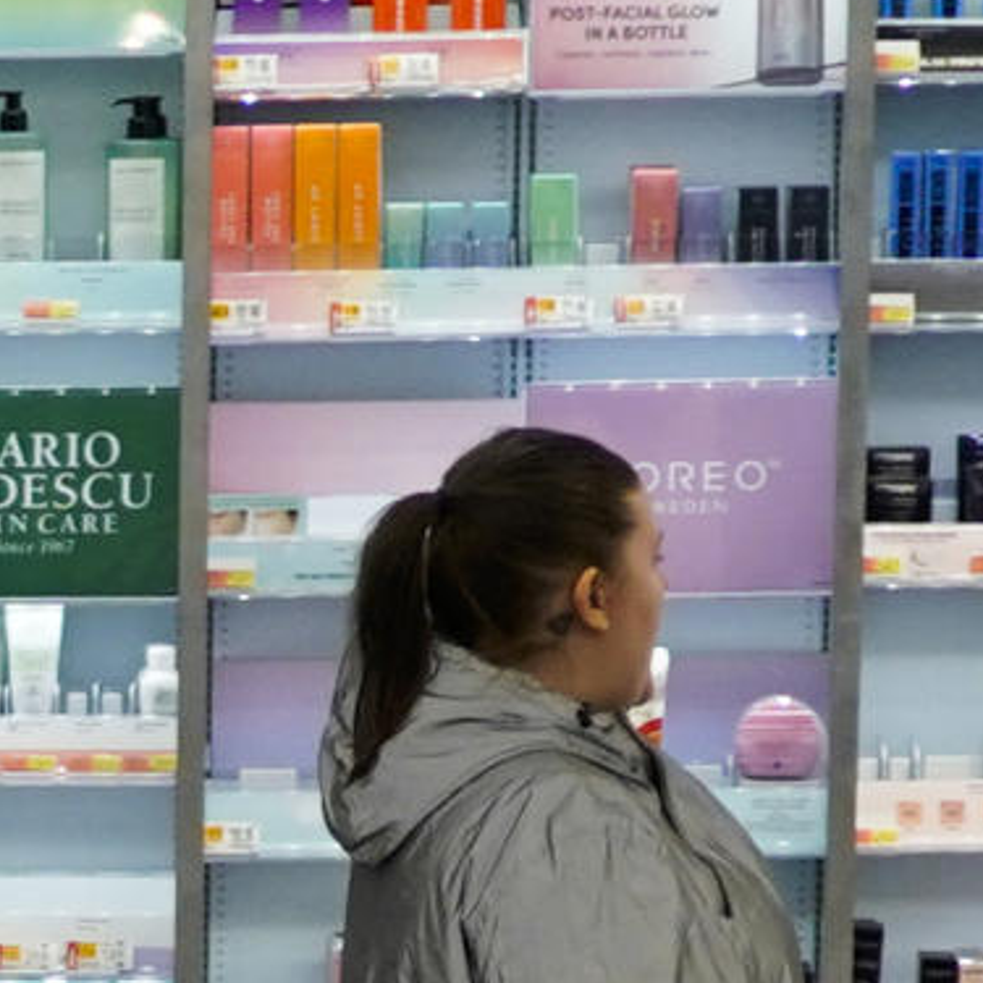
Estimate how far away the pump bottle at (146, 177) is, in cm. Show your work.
Endpoints: (141, 95), (140, 261)
Real size ≈ 24.7 cm
Size in the image = sqrt((141 - 140)^2 + (261 - 95)^2) = 166 px
Focal length ≈ 3100 px
Depth = focal length * real size / size in the image = 3100 * 24.7 / 166 = 461.3 cm
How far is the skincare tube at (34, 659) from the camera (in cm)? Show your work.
Endpoints: (33, 602), (33, 715)
Real size ≈ 16.8 cm
Size in the image = 715 - 602 = 113 px
Depth = focal length * real size / size in the image = 3100 * 16.8 / 113 = 460.9 cm
